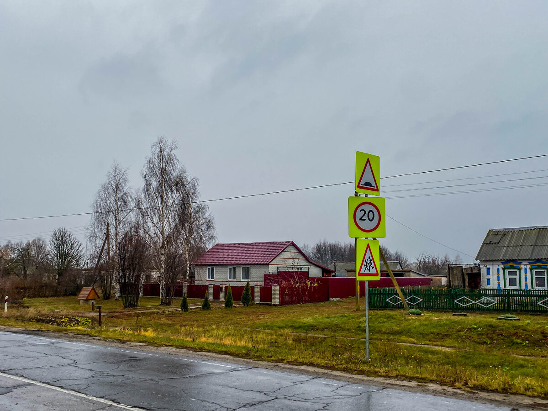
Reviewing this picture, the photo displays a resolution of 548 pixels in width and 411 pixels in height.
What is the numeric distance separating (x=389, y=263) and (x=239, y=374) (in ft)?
212

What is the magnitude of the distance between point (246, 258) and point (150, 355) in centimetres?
3373

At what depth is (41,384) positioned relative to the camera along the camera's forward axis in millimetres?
8508

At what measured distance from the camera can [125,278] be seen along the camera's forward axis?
3472 centimetres

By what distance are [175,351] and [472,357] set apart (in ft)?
27.6

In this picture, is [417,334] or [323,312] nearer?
[417,334]

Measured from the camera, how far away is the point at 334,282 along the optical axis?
42.0 meters

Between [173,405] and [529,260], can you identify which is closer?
[173,405]

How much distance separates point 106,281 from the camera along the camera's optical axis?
4612 centimetres

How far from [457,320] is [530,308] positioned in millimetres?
5295

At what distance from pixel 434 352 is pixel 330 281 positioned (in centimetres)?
2808

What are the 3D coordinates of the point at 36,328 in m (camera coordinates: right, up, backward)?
(-10.13, -5.25, -19.62)

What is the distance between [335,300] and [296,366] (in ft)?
100

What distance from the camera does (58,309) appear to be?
1259 inches

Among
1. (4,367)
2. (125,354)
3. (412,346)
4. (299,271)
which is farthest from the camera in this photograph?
(299,271)

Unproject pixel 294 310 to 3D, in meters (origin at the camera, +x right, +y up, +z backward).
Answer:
(1.39, -7.14, -31.38)

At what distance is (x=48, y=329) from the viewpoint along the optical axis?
754 inches

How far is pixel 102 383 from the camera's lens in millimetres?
8641

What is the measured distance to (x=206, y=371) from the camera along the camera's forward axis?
1002 cm

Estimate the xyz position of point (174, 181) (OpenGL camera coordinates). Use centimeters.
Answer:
(-842, 203, -3903)

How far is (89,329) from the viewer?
19.0m

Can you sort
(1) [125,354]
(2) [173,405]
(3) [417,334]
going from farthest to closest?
(3) [417,334] > (1) [125,354] > (2) [173,405]

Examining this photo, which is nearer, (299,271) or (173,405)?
(173,405)
